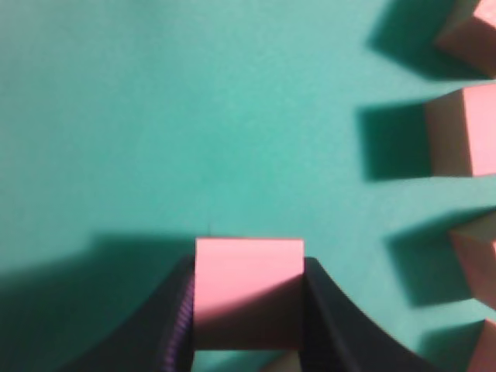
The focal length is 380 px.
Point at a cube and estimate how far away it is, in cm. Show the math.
Location: (460, 118)
Opposite edges: (460, 89), (460, 175)
Size in the image = 175 - 89 = 86 px
Physical size ~ 3.0 cm
Depth = focal length * physical size / size in the image = 380 * 3.0 / 86 = 13.3 cm
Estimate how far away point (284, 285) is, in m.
0.108
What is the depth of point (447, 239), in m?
0.155
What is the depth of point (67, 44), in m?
0.163
